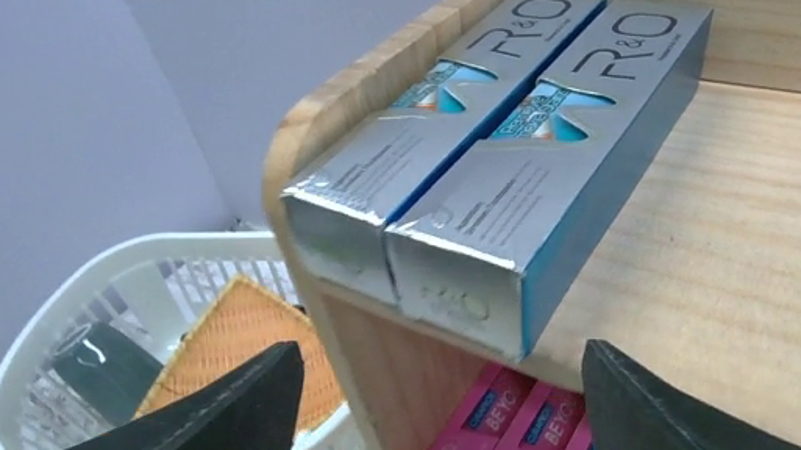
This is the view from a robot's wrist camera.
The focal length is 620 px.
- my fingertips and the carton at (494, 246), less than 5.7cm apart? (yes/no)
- Yes.
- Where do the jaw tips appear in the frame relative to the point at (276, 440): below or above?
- Above.
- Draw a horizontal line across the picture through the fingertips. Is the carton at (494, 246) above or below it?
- Above.
